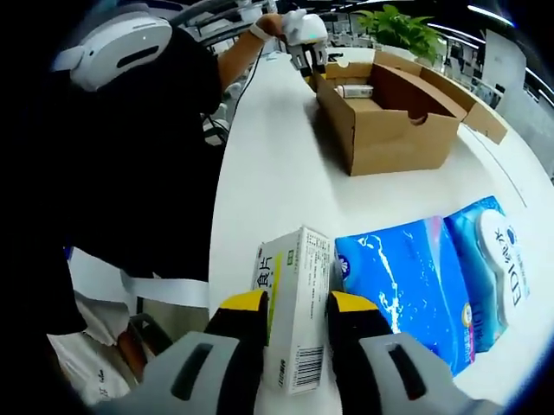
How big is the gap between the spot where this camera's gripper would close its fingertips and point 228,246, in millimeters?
111

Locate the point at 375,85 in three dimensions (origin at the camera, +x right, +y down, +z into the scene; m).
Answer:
(0.202, -0.299, 0.320)

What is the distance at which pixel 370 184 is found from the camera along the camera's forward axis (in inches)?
8.41

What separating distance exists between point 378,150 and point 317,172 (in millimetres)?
88

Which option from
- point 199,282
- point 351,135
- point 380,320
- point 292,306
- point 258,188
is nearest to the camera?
point 380,320

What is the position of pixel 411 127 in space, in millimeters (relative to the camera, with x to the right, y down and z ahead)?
(138, -95, 156)

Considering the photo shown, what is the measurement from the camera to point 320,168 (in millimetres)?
244

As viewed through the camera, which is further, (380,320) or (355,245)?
(355,245)

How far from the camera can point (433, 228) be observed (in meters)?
0.109

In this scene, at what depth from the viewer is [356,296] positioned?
0.306ft

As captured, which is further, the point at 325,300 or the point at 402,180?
the point at 402,180

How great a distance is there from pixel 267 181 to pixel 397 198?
6.82 inches

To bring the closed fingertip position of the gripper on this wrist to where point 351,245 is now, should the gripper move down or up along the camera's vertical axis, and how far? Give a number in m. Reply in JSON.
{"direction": "up", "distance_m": 0.032}

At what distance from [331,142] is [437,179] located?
178 mm

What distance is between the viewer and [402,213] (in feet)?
0.602

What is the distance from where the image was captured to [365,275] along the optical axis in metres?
0.104

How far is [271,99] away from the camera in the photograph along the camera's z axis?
1.404ft

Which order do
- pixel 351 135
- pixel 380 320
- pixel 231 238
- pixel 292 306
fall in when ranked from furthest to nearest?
pixel 231 238
pixel 351 135
pixel 292 306
pixel 380 320

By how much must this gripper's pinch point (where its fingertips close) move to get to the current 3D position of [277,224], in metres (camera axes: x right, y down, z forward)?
(-0.025, -0.041, 0.078)

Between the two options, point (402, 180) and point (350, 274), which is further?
point (402, 180)

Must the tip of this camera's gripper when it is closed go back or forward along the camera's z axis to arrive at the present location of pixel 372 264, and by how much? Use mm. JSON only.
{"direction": "back", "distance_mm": 21}

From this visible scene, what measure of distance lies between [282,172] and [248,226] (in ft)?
0.301

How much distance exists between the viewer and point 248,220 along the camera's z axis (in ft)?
0.709

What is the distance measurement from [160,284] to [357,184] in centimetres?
40.5

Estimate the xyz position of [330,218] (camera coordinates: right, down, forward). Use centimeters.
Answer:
(4.5, 0.7, 19.8)

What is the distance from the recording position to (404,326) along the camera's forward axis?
0.076 meters

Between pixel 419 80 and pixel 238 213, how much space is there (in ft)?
1.529
